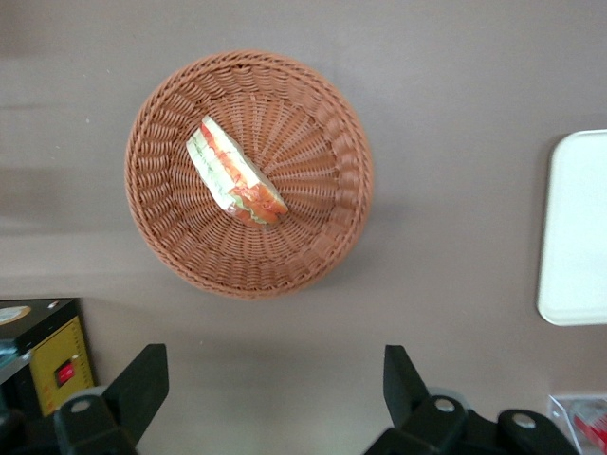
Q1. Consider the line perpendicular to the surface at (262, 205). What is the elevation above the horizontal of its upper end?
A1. 29 deg

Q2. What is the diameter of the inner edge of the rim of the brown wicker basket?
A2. 27cm

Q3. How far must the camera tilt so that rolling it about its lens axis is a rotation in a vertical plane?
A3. 76 deg

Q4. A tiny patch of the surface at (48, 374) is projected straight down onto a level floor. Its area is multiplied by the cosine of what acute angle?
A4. 90 deg

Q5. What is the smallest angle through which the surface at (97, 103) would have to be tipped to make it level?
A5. 0 deg

